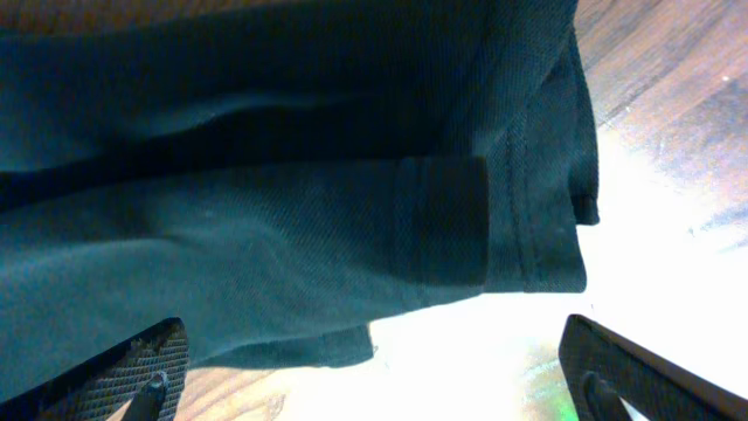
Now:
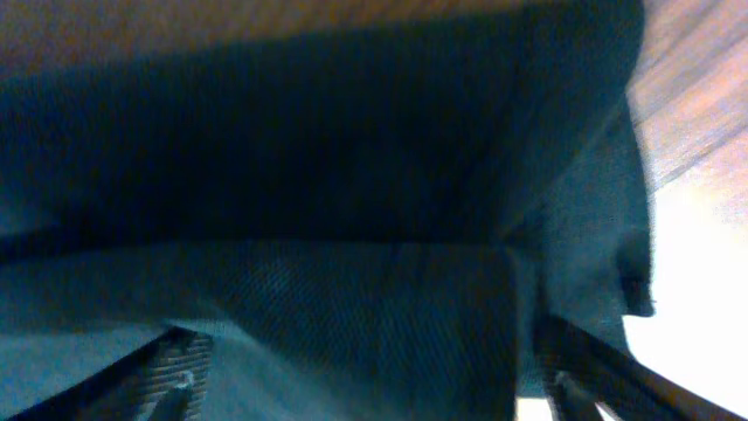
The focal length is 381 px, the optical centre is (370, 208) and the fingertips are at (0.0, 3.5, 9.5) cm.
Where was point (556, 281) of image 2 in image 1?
[522, 198]
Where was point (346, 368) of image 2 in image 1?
[370, 240]
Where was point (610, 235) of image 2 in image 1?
[563, 161]
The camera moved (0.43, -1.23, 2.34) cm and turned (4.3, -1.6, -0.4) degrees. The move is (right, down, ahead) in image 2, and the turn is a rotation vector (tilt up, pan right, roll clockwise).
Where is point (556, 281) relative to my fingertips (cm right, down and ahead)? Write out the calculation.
Match in image 1: (522, 198)
Lens distortion: small
Without the rotation = (522, 198) rotated by (-4.3, 1.6, 0.4) degrees = (535, 228)
Shift in y = 228 - 281 = -53 px
Pixels from centre = 228 - 208 = 20 px
Depth = (focal length * move down - pixels from centre * move ahead) / shift = (381 * (-1.23) - 20 * 2.34) / (-53) = (-468.63 - 46.8) / (-53) = -515.43 / (-53) = 9.7 cm
Right of the camera = (x - centre x) * depth / focal length = (556 - 370) * 9.7 / 381 = 4.7 cm
Down from the camera = (y - centre y) * depth / focal length = (281 - 208) * 9.7 / 381 = 1.9 cm
Offset = (right, down, depth) - fingertips = (4.7, 1.9, 9.7) - (0.0, 3.5, 9.5) = (4.7, -1.6, 0.2) cm
Between the fingers? maybe
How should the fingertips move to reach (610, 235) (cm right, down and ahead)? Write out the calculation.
Match in image 1: (563, 161)
Lens distortion: small
Without the rotation = (563, 161) rotated by (-4.3, 1.6, 0.4) degrees = (576, 191)
Shift in y = 191 - 235 = -44 px
Pixels from centre = 191 - 208 = -17 px
Depth = (focal length * move down - pixels from centre * move ahead) / shift = (381 * (-1.23) - (-17) * 2.34) / (-44) = (-468.63 - (-39.78)) / (-44) = -428.85 / (-44) = 9.7 cm
Right of the camera = (x - centre x) * depth / focal length = (610 - 370) * 9.7 / 381 = 6.1 cm
Down from the camera = (y - centre y) * depth / focal length = (235 - 208) * 9.7 / 381 = 0.7 cm
Offset = (right, down, depth) - fingertips = (6.1, 0.7, 9.7) - (0.0, 3.5, 9.5) = (6.1, -2.8, 0.2) cm
Between the fingers? no
